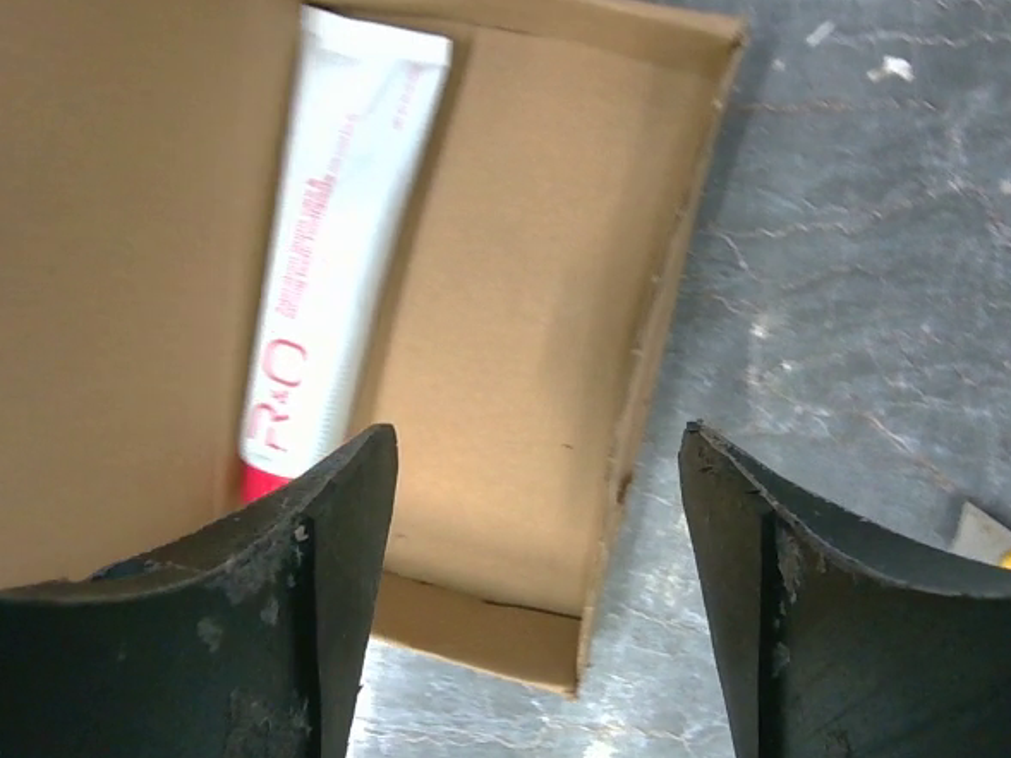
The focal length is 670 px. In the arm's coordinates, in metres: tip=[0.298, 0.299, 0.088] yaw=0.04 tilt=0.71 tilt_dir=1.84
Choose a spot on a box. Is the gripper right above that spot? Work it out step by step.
Box: pixel (512, 364)
Going straight down, the gripper lands at: (579, 373)
Gap right in the image ~ -0.022 m
Gap up in the image ~ 0.002 m
Image right, in the arm's axes = (cos(yaw), sin(yaw)) = (cos(0.04), sin(0.04)) = (0.999, 0.040)
Image up, in the arm's axes = (-sin(yaw), cos(yaw)) = (-0.040, 0.999)
Move = gap right * image right + gap up * image up = -0.022 * (0.999, 0.040) + 0.002 * (-0.040, 0.999) = (-0.022, 0.001) m
New position = tip + move = (0.298, 0.299) + (-0.022, 0.001) = (0.276, 0.300) m
Distance to move = sqrt((-0.022)**2 + 0.001**2) = 0.022 m
Lined up (within 0.02 m)? 0.022 >= 0.02, so no
